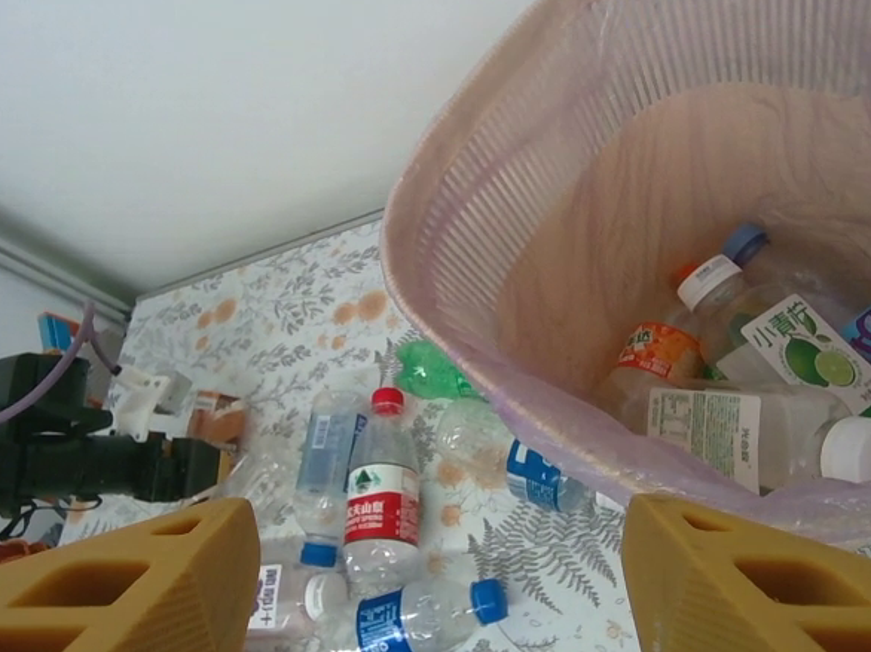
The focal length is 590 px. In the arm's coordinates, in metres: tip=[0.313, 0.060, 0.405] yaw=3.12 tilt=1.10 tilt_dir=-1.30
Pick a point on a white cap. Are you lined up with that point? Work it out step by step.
White cap: pixel (868, 449)
Spot straight below the gripper: (728, 640)
Error right in the picture ≈ 0.090 m
Error up in the picture ≈ 0.062 m
Picture right, in the arm's axes = (cos(yaw), sin(yaw)) = (cos(3.12), sin(3.12)) = (-1.000, 0.022)
Picture up, in the arm's axes = (-sin(yaw), cos(yaw)) = (-0.022, -1.000)
Move = error right × picture right + error up × picture up = 0.090 × (-1.000, 0.022) + 0.062 × (-0.022, -1.000) = (-0.091, -0.060) m
Target = tip + move = (0.313, 0.060) + (-0.091, -0.060) = (0.222, 0.000) m
Length of the move = √((-0.091)² + (-0.060)²) = 0.109 m
Lined up (within 0.02 m)? 0.109 ≥ 0.02, so no
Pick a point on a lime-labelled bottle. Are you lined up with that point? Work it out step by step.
Lime-labelled bottle: pixel (801, 351)
Spot straight below the gripper: (728, 640)
Error right in the picture ≈ 0.088 m
Error up in the picture ≈ 0.145 m
Picture right, in the arm's axes = (cos(yaw), sin(yaw)) = (cos(3.12), sin(3.12)) = (-1.000, 0.022)
Picture up, in the arm's axes = (-sin(yaw), cos(yaw)) = (-0.022, -1.000)
Move = error right × picture right + error up × picture up = 0.088 × (-1.000, 0.022) + 0.145 × (-0.022, -1.000) = (-0.091, -0.143) m
Target = tip + move = (0.313, 0.060) + (-0.091, -0.143) = (0.222, -0.083) m
Length of the move = √((-0.091)² + (-0.143)²) = 0.169 m
Lined up (within 0.02 m)? 0.169 ≥ 0.02, so no
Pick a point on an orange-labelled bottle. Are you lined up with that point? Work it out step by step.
Orange-labelled bottle: pixel (660, 351)
Spot straight below the gripper: (728, 640)
Error right in the picture ≈ 0.006 m (as if seen from straight overhead; perspective puts the point's pixel left of the landing spot)
Error up in the picture ≈ 0.180 m
Picture right, in the arm's axes = (cos(yaw), sin(yaw)) = (cos(3.12), sin(3.12)) = (-1.000, 0.022)
Picture up, in the arm's axes = (-sin(yaw), cos(yaw)) = (-0.022, -1.000)
Move = error right × picture right + error up × picture up = 0.006 × (-1.000, 0.022) + 0.180 × (-0.022, -1.000) = (-0.010, -0.180) m
Target = tip + move = (0.313, 0.060) + (-0.010, -0.180) = (0.303, -0.120) m
Length of the move = √((-0.010)² + (-0.180)²) = 0.180 m
Lined up (within 0.02 m)? 0.180 ≥ 0.02, so no
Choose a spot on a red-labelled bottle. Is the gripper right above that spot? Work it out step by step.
Red-labelled bottle: pixel (384, 499)
Spot straight below the gripper: (728, 640)
Error right in the picture ≈ -0.234 m
Error up in the picture ≈ 0.107 m
Picture right, in the arm's axes = (cos(yaw), sin(yaw)) = (cos(3.12), sin(3.12)) = (-1.000, 0.022)
Picture up, in the arm's axes = (-sin(yaw), cos(yaw)) = (-0.022, -1.000)
Move = error right × picture right + error up × picture up = -0.234 × (-1.000, 0.022) + 0.107 × (-0.022, -1.000) = (0.232, -0.112) m
Target = tip + move = (0.313, 0.060) + (0.232, -0.112) = (0.545, -0.052) m
Length of the move = √(0.232² + (-0.112)²) = 0.258 m
Lined up (within 0.02 m)? 0.258 ≥ 0.02, so no
